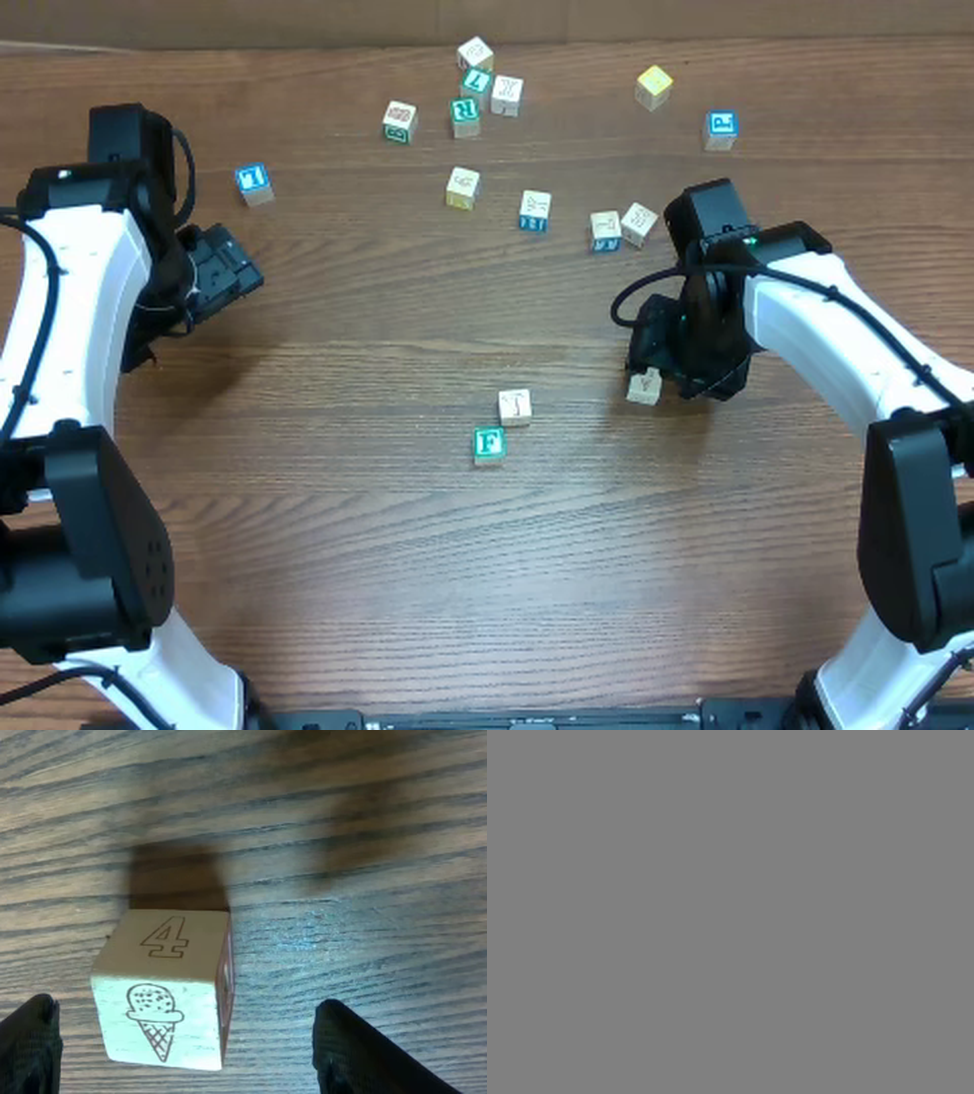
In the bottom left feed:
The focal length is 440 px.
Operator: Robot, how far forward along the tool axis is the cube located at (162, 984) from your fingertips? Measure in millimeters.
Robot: 5
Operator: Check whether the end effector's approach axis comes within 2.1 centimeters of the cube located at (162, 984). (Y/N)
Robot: Y
